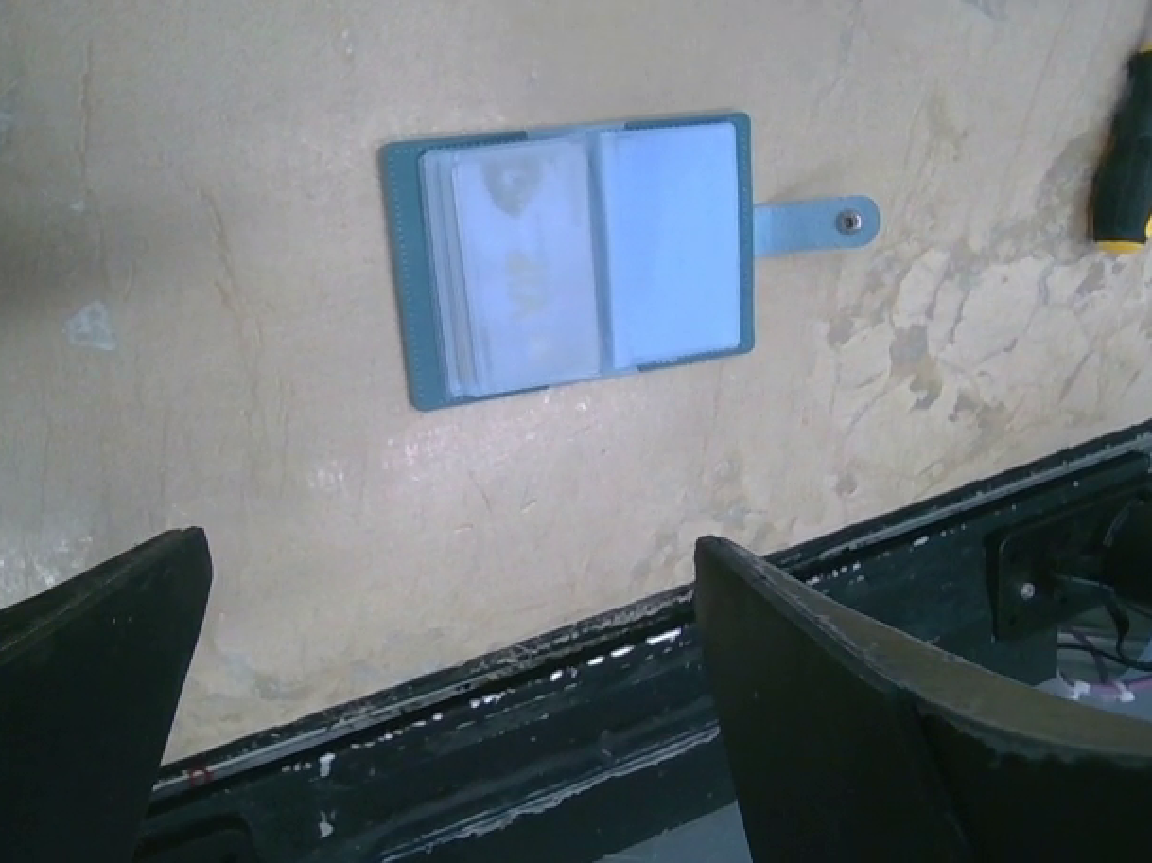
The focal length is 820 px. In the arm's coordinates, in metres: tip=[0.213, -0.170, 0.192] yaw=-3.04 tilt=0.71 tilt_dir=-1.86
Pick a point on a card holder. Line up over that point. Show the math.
Card holder: pixel (566, 260)
Where the gripper would land: (322, 392)
Error right in the image ≈ 0.098 m
Error up in the image ≈ 0.051 m
Image right, in the arm's axes = (cos(yaw), sin(yaw)) = (cos(-3.04), sin(-3.04)) = (-0.995, -0.101)
Image up, in the arm's axes = (-sin(yaw), cos(yaw)) = (0.101, -0.995)
Move = error right × image right + error up × image up = 0.098 × (-0.995, -0.101) + 0.051 × (0.101, -0.995) = (-0.092, -0.061) m
Target = tip + move = (0.213, -0.170) + (-0.092, -0.061) = (0.121, -0.231) m
Distance to move = √((-0.092)² + (-0.061)²) = 0.110 m
Lined up already (within 0.02 m)? 0.110 ≥ 0.02, so no
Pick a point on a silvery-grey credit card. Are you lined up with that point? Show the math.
Silvery-grey credit card: pixel (511, 260)
Where the gripper would land: (322, 392)
Error right in the image ≈ 0.074 m
Error up in the image ≈ 0.052 m
Image right, in the arm's axes = (cos(yaw), sin(yaw)) = (cos(-3.04), sin(-3.04)) = (-0.995, -0.101)
Image up, in the arm's axes = (-sin(yaw), cos(yaw)) = (0.101, -0.995)
Move = error right × image right + error up × image up = 0.074 × (-0.995, -0.101) + 0.052 × (0.101, -0.995) = (-0.068, -0.059) m
Target = tip + move = (0.213, -0.170) + (-0.068, -0.059) = (0.145, -0.229) m
Distance to move = √((-0.068)² + (-0.059)²) = 0.090 m
Lined up (within 0.02 m)? 0.090 ≥ 0.02, so no
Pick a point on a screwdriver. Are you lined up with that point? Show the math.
Screwdriver: pixel (1134, 171)
Where the gripper would land: (322, 392)
Error right in the image ≈ 0.401 m
Error up in the image ≈ 0.098 m
Image right, in the arm's axes = (cos(yaw), sin(yaw)) = (cos(-3.04), sin(-3.04)) = (-0.995, -0.101)
Image up, in the arm's axes = (-sin(yaw), cos(yaw)) = (0.101, -0.995)
Move = error right × image right + error up × image up = 0.401 × (-0.995, -0.101) + 0.098 × (0.101, -0.995) = (-0.389, -0.138) m
Target = tip + move = (0.213, -0.170) + (-0.389, -0.138) = (-0.176, -0.308) m
Distance to move = √((-0.389)² + (-0.138)²) = 0.413 m
Lined up (within 0.02 m)? 0.413 ≥ 0.02, so no
